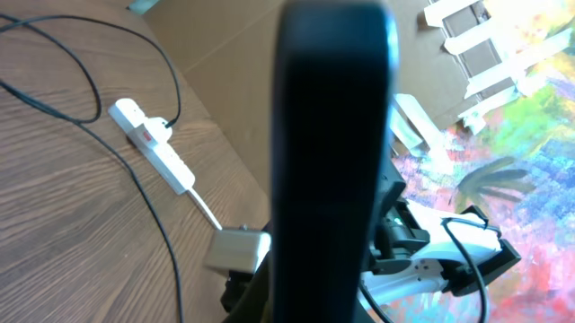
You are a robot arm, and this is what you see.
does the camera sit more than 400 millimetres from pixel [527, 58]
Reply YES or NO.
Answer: YES
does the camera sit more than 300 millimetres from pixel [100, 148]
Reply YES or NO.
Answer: YES
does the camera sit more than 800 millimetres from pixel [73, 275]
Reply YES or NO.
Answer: NO
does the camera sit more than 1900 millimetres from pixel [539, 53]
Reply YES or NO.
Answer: NO
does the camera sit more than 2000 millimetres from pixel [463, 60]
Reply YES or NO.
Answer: NO
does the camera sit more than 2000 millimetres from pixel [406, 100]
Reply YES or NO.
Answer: NO
